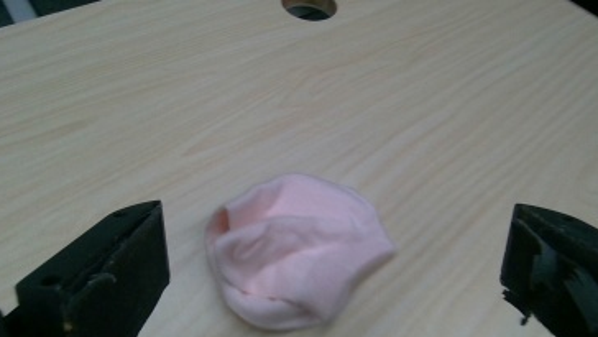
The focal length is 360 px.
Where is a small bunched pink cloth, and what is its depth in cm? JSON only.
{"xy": [296, 249], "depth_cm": 17.2}
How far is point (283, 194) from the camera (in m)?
0.181
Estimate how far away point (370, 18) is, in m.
0.305
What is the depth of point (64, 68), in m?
0.238
